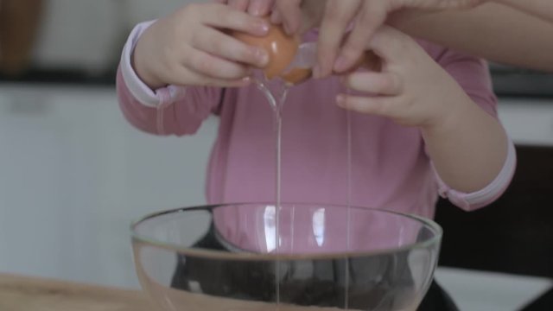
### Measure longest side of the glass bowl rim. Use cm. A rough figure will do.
21 cm

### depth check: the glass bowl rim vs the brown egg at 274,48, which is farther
The brown egg

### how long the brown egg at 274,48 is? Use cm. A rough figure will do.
5 cm

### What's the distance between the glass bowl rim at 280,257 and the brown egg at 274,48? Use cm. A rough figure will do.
21 cm

